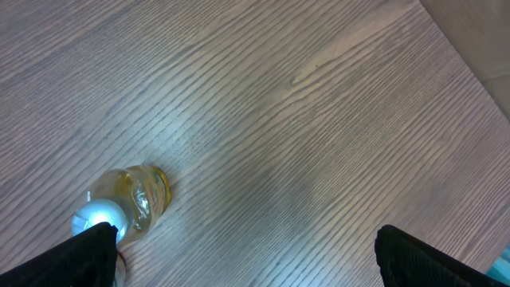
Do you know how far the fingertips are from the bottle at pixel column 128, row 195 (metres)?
0.129 m
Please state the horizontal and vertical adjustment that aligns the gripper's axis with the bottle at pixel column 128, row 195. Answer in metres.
left 0.091 m, down 0.042 m
